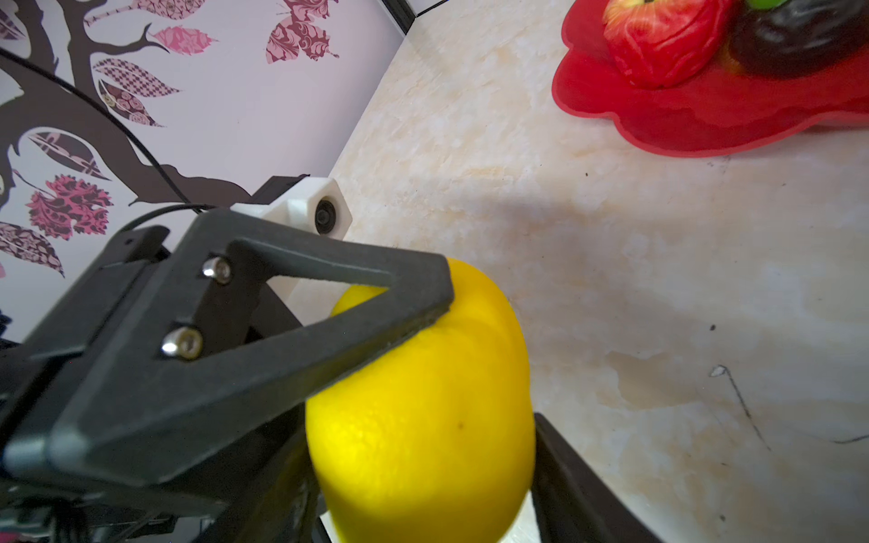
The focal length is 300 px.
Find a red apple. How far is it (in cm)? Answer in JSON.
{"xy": [665, 36], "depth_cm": 19.0}
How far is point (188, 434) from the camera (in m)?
0.06
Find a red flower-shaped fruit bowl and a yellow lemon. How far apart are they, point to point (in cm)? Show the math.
Red flower-shaped fruit bowl: at (725, 114), depth ≈ 19.8 cm
Yellow lemon: at (421, 431), depth ≈ 6.6 cm
Difference across the image ≈ 23.3 cm
Depth difference = 19.8 − 6.6 = 13.2 cm
Total distance = √(difference across the image² + depth difference²) = √(23.3² + 13.2²) = 26.8 cm
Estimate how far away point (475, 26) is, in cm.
46.4
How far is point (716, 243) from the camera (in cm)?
17.6
